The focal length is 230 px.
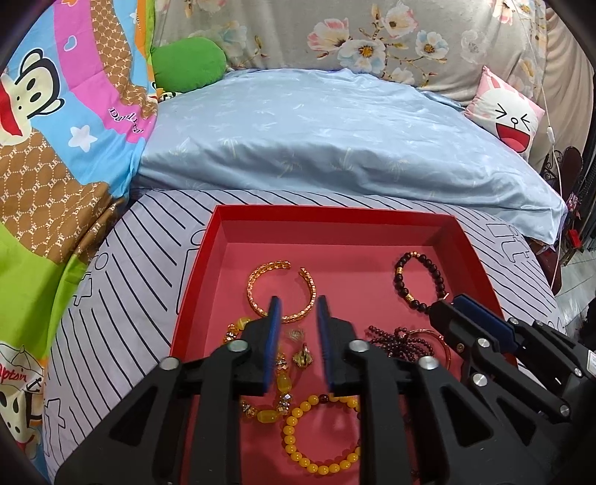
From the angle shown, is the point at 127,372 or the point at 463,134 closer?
the point at 127,372

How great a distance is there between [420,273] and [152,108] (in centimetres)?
65.6

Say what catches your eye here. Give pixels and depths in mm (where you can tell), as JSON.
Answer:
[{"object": "green cushion", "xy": [190, 63], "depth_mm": 612}, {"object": "red tray", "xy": [201, 269], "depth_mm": 163}, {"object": "pale blue pillow", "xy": [335, 142], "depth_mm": 325}, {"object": "yellow bead bracelet", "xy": [298, 444]}, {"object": "cartoon monkey quilt", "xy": [56, 131]}, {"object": "gold cuff bangle", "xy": [261, 278]}]

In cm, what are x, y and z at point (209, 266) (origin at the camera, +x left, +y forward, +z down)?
(7.3, 17.9, 2.0)

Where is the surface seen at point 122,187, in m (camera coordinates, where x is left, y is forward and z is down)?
(0.290, 0.289, -0.090)

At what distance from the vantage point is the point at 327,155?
0.323m

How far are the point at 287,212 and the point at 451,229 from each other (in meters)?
0.171

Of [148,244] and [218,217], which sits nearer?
[218,217]

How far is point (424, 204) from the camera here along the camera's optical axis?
0.939 feet

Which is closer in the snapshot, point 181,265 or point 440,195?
point 181,265

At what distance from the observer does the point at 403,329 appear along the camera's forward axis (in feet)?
0.557

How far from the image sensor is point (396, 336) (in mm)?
165

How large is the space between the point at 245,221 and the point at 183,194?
0.477ft

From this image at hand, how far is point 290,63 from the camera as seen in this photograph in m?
0.801

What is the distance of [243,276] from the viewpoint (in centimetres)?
20.1

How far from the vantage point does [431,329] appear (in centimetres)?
16.8

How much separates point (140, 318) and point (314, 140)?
0.324 meters

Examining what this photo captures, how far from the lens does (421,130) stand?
42.5 centimetres
